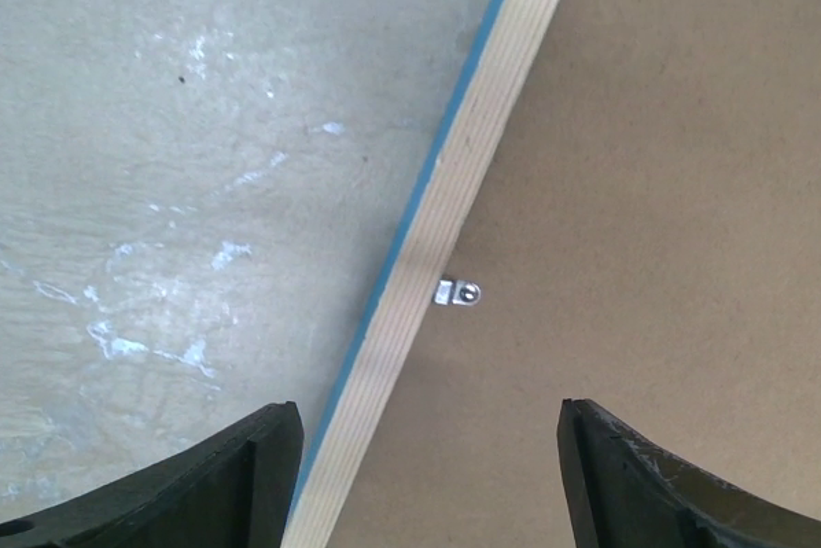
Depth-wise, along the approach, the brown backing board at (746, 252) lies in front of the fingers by 7.9 cm.
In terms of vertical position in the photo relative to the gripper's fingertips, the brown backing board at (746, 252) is further up.
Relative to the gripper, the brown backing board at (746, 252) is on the right.
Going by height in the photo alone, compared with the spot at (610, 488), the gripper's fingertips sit higher.
